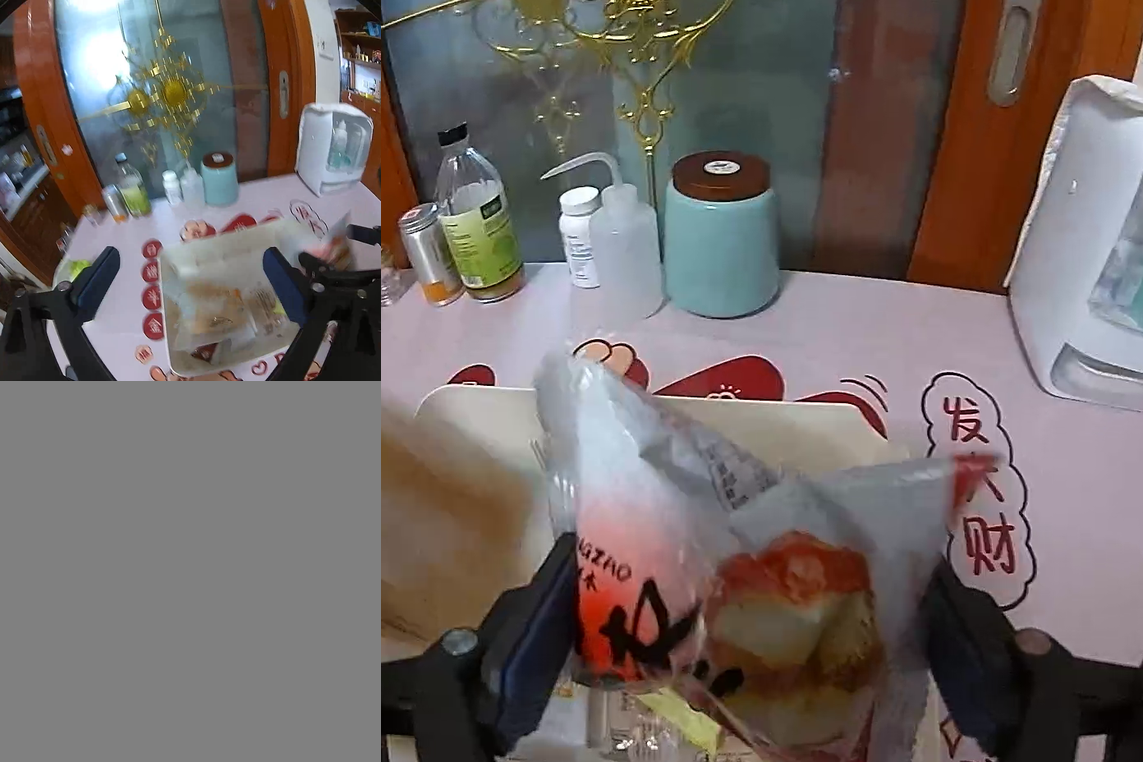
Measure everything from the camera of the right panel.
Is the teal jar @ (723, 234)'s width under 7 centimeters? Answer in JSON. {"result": false}
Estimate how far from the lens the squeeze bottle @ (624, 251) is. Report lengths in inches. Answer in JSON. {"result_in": 16.4}
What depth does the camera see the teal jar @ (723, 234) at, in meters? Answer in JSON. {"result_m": 0.400}
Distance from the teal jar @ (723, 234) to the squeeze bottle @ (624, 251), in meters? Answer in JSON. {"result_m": 0.090}
